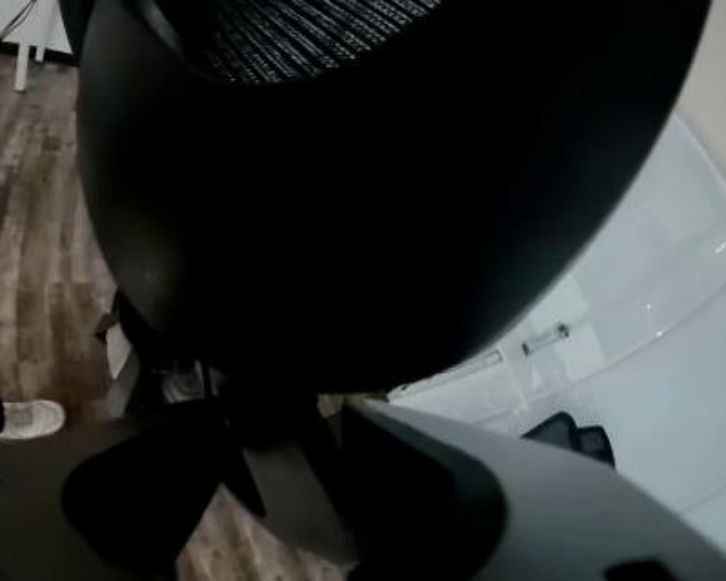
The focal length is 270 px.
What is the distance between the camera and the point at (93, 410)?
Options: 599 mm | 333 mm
599 mm
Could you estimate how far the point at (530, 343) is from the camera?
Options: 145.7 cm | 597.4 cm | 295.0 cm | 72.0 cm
145.7 cm
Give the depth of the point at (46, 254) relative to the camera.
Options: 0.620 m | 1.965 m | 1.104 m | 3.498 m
0.620 m
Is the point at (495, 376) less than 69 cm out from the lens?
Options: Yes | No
No
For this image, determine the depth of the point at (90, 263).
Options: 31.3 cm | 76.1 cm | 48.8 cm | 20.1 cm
76.1 cm
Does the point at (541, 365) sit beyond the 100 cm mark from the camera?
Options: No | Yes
Yes
